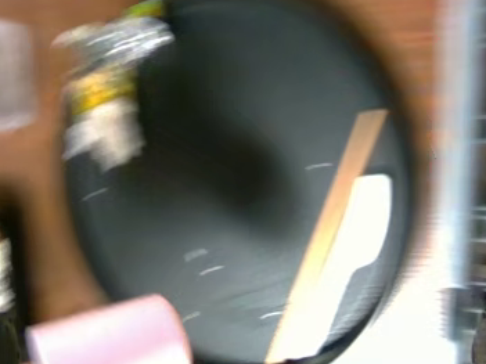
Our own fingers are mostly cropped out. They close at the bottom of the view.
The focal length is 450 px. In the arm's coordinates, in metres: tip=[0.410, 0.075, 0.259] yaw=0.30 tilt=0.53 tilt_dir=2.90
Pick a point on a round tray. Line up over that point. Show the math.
Round tray: at (195, 219)
Spot straight below the gripper: (407, 180)
Error right in the picture ≈ -0.191 m
Error up in the picture ≈ -0.054 m
Picture right, in the arm's axes = (cos(yaw), sin(yaw)) = (cos(0.30), sin(0.30)) = (0.955, 0.296)
Picture up, in the arm's axes = (-sin(yaw), cos(yaw)) = (-0.296, 0.955)
Move = error right × picture right + error up × picture up = -0.191 × (0.955, 0.296) + (-0.054) × (-0.296, 0.955) = (-0.166, -0.108) m
Target = tip + move = (0.410, 0.075) + (-0.166, -0.108) = (0.244, -0.033) m
Length of the move = √((-0.166)² + (-0.108)²) = 0.198 m
Lined up before moving (within 0.02 m)? 0.198 ≥ 0.02, so no
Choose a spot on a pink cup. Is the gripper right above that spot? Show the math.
Pink cup: at (108, 353)
Spot straight below the gripper: (407, 180)
Error right in the picture ≈ -0.132 m
Error up in the picture ≈ -0.085 m
Picture right, in the arm's axes = (cos(yaw), sin(yaw)) = (cos(0.30), sin(0.30)) = (0.955, 0.296)
Picture up, in the arm's axes = (-sin(yaw), cos(yaw)) = (-0.296, 0.955)
Move = error right × picture right + error up × picture up = -0.132 × (0.955, 0.296) + (-0.085) × (-0.296, 0.955) = (-0.101, -0.120) m
Target = tip + move = (0.410, 0.075) + (-0.101, -0.120) = (0.309, -0.045) m
Length of the move = √((-0.101)² + (-0.120)²) = 0.157 m
Lined up (within 0.02 m)? 0.157 ≥ 0.02, so no
